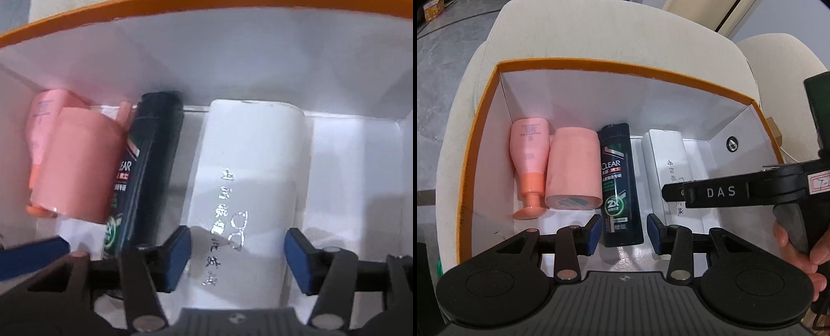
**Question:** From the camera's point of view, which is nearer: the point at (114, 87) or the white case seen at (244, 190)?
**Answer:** white case seen at (244, 190)

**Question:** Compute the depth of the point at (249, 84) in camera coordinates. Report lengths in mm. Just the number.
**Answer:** 147

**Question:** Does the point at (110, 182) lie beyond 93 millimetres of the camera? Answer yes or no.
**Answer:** yes

